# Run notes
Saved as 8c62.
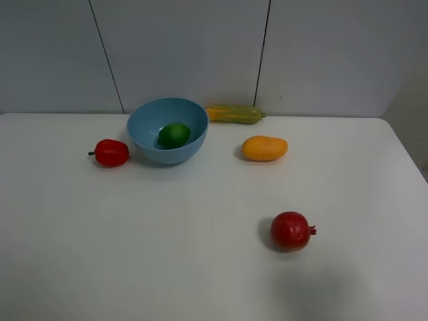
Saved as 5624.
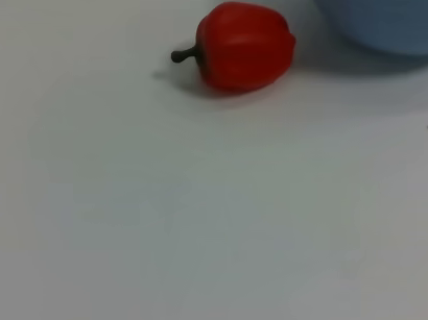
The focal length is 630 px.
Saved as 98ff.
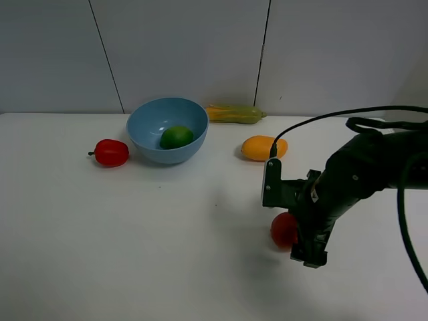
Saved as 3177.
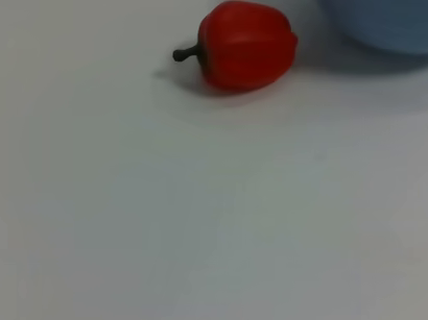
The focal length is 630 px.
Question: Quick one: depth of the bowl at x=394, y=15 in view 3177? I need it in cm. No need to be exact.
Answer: 45 cm

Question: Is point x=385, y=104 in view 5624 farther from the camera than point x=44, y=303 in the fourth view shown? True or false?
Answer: True

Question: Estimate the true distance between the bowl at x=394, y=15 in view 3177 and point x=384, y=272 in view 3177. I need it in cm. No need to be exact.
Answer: 18 cm

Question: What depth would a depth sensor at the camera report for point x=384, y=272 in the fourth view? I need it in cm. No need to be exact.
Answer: 40 cm

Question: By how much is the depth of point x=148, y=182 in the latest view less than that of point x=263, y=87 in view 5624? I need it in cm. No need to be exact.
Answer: 7 cm

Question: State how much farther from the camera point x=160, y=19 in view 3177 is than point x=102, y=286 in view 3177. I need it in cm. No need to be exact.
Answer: 18 cm

